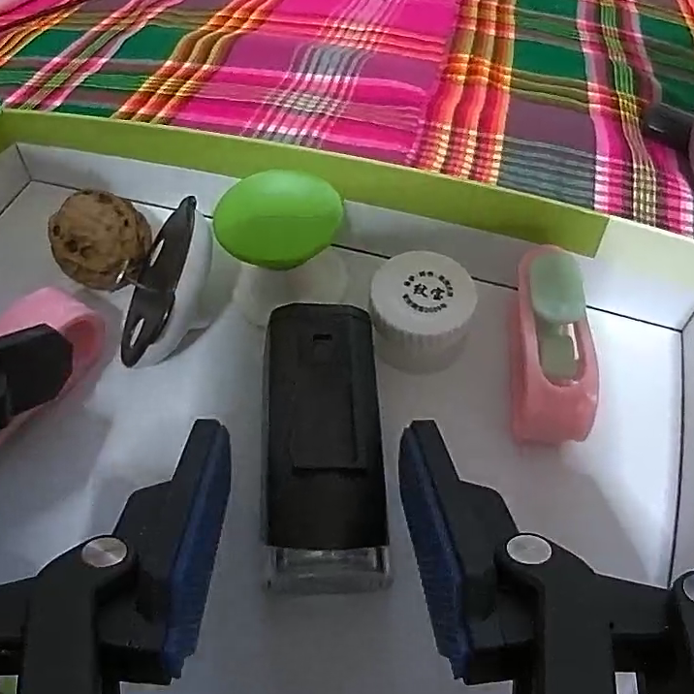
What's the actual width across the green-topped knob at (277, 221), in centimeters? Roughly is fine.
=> 3 cm
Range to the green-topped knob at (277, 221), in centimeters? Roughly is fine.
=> 15 cm
